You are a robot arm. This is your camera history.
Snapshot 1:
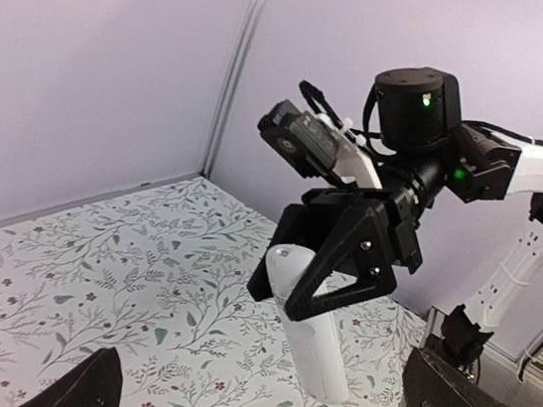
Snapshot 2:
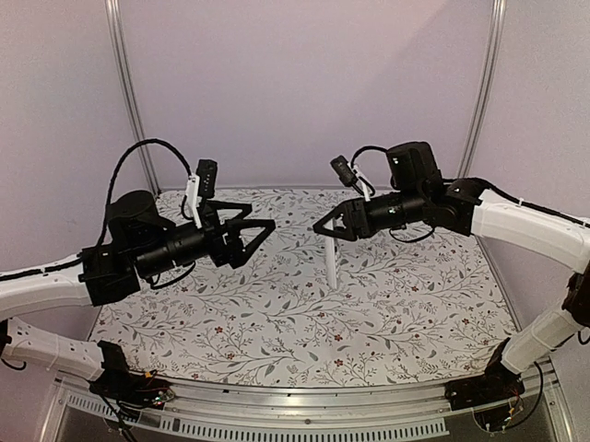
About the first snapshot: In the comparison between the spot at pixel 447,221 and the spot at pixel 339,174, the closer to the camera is the spot at pixel 339,174.
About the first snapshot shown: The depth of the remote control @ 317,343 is 22.0 cm.
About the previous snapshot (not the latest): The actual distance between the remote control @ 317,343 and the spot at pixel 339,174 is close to 12.2 cm.
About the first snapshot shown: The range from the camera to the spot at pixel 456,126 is 26.6 cm.
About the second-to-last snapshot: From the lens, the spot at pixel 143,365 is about 39.6 cm away.
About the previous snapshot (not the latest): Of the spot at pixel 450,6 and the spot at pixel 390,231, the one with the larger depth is the spot at pixel 450,6.
